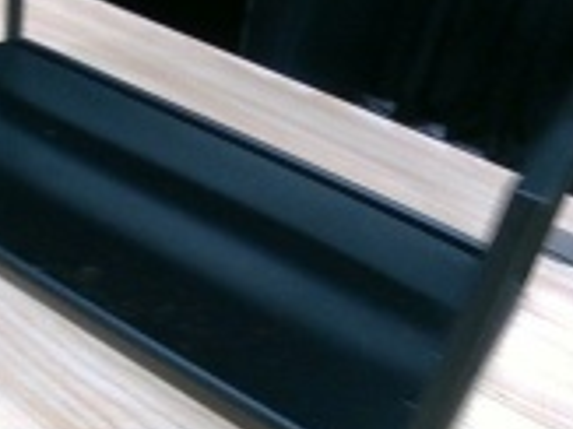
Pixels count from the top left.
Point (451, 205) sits 52.5 centimetres from the camera.
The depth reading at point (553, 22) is 210.9 centimetres.
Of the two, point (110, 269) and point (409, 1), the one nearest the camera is point (110, 269).
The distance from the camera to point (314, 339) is 36.5 centimetres.
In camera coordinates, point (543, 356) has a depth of 41.5 centimetres.
